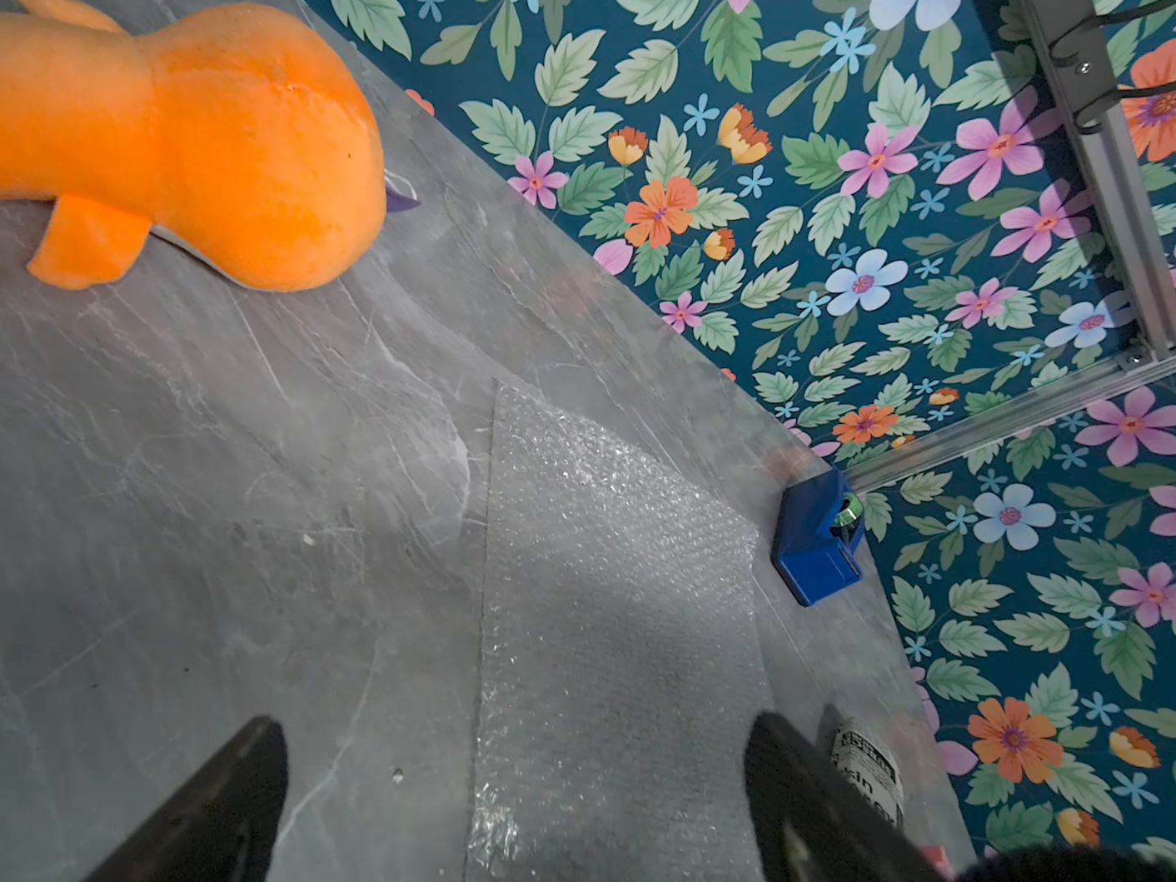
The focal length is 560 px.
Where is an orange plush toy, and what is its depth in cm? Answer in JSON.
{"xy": [101, 129], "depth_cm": 21.2}
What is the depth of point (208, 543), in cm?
22.9
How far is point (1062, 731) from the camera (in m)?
0.646
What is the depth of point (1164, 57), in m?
0.458
